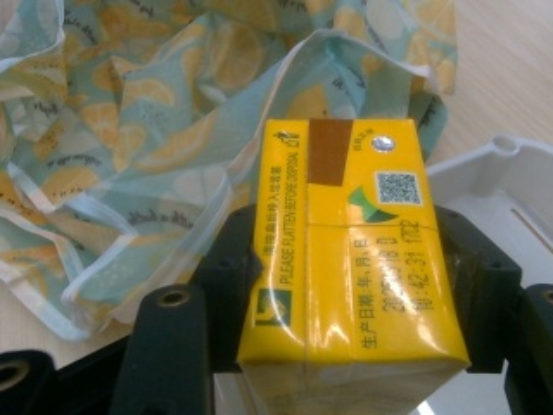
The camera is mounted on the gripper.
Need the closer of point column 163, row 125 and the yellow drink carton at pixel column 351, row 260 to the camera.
The yellow drink carton at pixel column 351, row 260.

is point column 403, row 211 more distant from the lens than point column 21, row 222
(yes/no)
No.

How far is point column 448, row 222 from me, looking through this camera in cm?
About 8.9 cm.

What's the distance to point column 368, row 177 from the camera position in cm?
About 8.9 cm.

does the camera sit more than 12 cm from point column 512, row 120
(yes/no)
Yes.

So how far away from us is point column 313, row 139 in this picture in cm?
About 9.8 cm.

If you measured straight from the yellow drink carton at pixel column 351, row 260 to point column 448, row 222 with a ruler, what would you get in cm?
About 2.9 cm.

